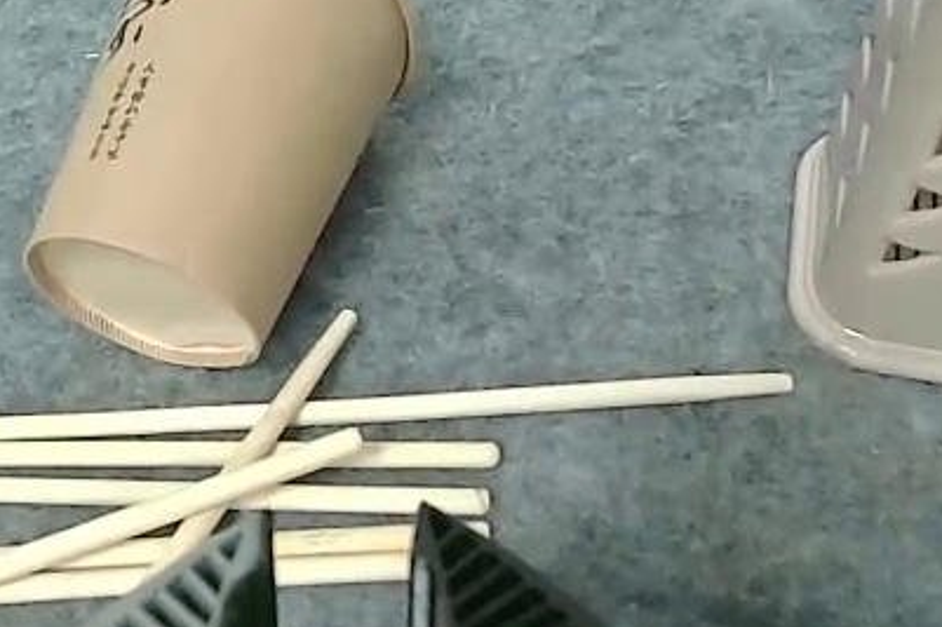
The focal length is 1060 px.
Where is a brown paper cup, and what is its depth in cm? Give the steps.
Pixel: (257, 55)
Opposite edges: (92, 80), (351, 172)
Apparent size = sqrt((351 - 92)**2 + (172 - 80)**2) = 275 px
Real size ~ 5.6 cm
Distance from the camera = focal length * real size / apparent size = 1060 * 5.6 / 275 = 21.6 cm
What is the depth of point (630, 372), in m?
0.224
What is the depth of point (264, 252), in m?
0.210
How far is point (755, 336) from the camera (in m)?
0.226
